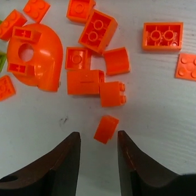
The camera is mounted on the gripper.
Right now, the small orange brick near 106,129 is 8 mm from the gripper tips.
